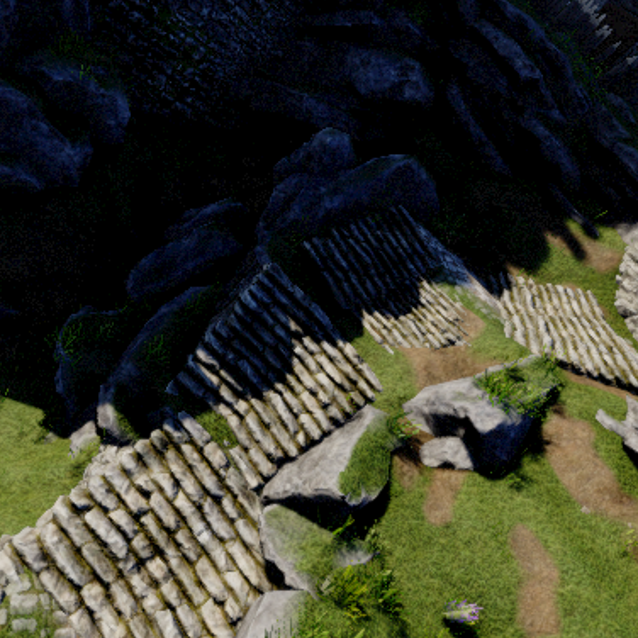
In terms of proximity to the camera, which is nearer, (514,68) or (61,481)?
(61,481)

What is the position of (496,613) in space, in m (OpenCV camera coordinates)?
(3.18, 5.32, 10.40)

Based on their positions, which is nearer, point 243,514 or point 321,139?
point 243,514

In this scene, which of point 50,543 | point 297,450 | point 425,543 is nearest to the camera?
point 50,543

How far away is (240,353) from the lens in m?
11.9

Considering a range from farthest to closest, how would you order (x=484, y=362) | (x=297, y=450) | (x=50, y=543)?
1. (x=484, y=362)
2. (x=297, y=450)
3. (x=50, y=543)

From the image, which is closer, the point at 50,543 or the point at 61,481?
the point at 50,543

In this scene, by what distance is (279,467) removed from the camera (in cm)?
1154

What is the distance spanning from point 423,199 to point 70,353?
1186cm

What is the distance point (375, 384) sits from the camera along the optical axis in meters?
12.8

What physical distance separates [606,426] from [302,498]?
7.51 meters

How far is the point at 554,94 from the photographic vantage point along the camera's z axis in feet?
62.8

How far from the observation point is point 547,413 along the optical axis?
13.3 metres

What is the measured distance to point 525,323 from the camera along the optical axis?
54.4 feet

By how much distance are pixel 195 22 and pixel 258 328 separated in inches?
463

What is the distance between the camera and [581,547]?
1127 cm

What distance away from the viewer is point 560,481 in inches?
483

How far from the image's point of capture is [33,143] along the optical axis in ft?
46.1

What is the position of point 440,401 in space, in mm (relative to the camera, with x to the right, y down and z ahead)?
(2591, 1753, 12117)

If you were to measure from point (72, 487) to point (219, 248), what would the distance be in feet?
27.3

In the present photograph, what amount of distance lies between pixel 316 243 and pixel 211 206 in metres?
4.06

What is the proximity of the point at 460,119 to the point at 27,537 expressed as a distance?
59.1 ft

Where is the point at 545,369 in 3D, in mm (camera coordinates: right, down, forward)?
(5421, 1165, 13598)
